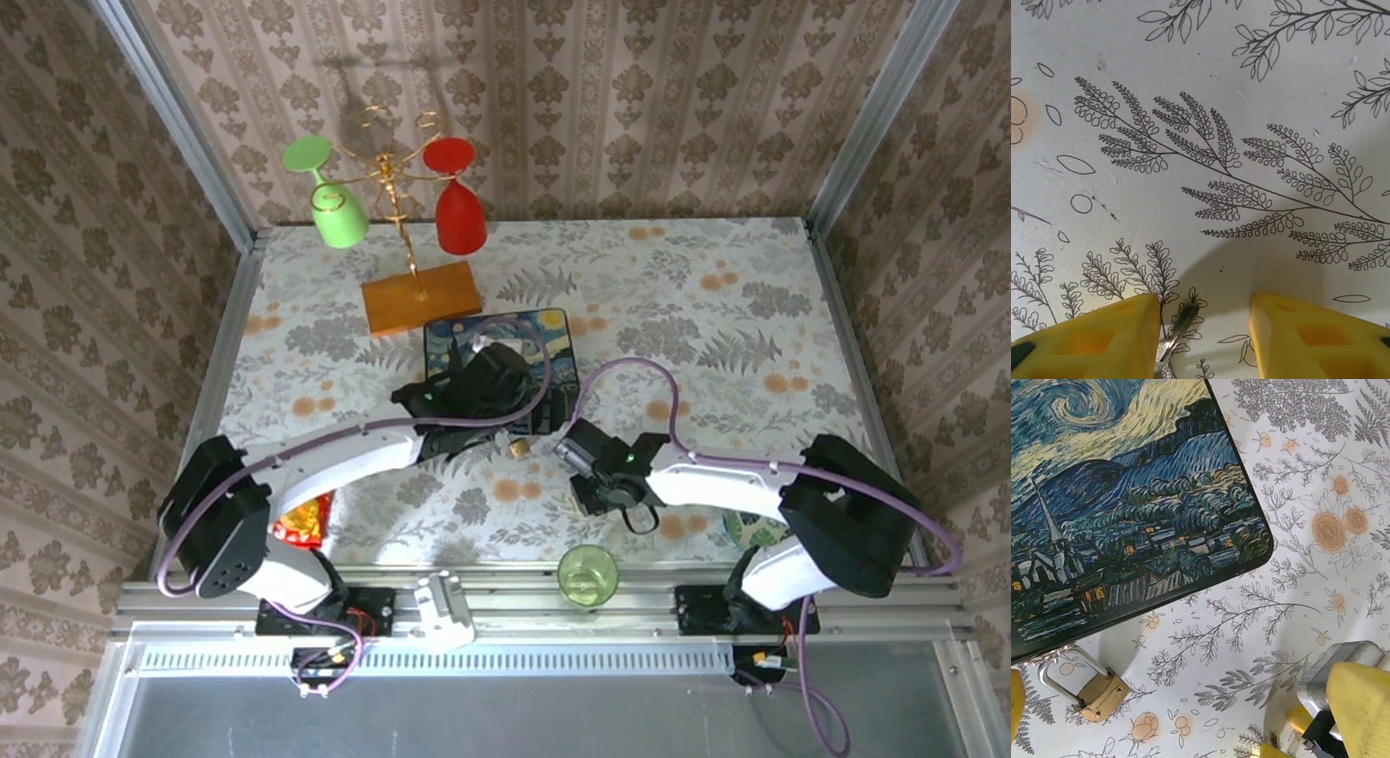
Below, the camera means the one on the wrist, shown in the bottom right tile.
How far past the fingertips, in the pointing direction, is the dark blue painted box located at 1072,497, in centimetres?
6.3 cm forward.
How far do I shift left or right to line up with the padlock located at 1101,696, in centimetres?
About 4.1 cm to the left.
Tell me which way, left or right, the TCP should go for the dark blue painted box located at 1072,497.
Left!
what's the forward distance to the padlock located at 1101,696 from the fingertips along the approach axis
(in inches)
About 2.3 in.
